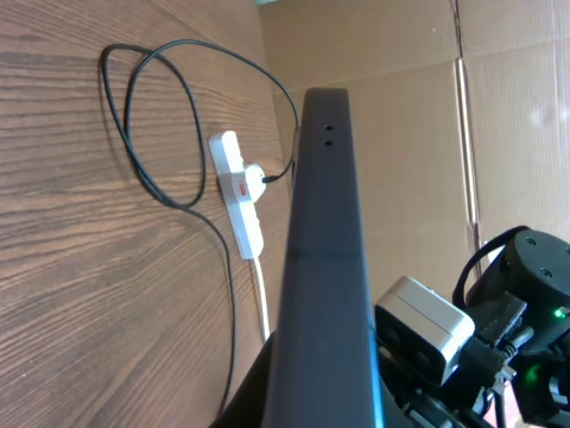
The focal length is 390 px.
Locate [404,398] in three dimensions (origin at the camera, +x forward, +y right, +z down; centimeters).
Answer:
(20.6, 6.5, 10.0)

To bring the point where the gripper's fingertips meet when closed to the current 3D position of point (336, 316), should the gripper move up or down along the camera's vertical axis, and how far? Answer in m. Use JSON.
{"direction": "up", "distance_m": 0.016}

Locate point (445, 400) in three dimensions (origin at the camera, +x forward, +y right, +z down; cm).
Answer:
(20.6, 8.8, 10.2)

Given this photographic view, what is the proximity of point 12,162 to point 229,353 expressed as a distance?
1.274 feet

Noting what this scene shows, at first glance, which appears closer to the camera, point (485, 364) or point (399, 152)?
point (485, 364)

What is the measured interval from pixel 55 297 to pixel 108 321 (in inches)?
2.42

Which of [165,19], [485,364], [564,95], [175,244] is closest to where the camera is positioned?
[485,364]

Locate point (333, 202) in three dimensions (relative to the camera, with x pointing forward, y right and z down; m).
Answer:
(0.085, 0.011, -0.002)

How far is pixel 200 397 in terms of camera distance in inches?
18.37

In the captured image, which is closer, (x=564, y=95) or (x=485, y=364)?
(x=485, y=364)

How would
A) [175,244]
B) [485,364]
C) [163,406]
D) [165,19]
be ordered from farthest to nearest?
[165,19] > [175,244] > [163,406] > [485,364]

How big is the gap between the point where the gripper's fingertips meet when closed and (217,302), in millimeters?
469

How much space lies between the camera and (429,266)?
95.7 cm

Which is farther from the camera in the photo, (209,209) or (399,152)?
(399,152)

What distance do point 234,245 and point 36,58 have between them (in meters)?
0.38

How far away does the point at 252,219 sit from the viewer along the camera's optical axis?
2.102 ft

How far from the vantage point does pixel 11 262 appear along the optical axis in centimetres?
26.2

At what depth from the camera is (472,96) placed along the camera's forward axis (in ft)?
2.80

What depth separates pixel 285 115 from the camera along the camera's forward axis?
3.201ft

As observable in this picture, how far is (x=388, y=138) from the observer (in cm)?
91.8

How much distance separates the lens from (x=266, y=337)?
2.282 ft

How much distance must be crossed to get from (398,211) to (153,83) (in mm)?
671

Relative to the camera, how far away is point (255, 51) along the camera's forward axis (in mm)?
867

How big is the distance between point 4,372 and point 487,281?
312mm

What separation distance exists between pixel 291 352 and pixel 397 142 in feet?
3.00

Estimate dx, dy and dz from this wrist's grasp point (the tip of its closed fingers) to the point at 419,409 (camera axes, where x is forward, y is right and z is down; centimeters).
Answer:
(10.5, 6.9, 7.0)

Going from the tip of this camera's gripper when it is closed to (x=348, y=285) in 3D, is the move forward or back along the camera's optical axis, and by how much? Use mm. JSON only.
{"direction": "back", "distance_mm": 25}
